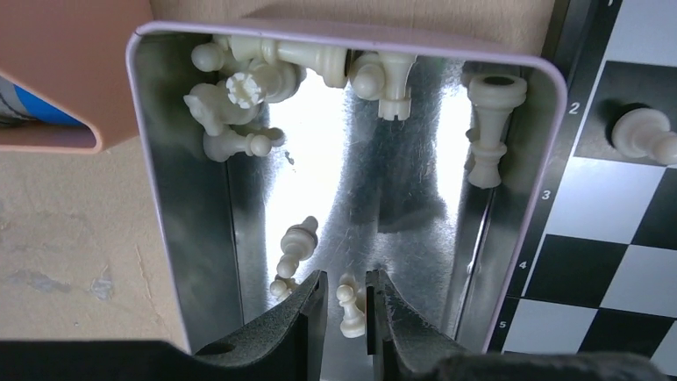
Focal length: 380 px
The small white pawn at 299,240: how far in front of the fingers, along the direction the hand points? 2.8 centimetres from the fingertips.
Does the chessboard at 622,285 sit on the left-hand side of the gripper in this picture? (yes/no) No.
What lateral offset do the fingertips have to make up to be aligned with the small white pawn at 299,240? 2.6 centimetres to the left to line up with the small white pawn at 299,240.
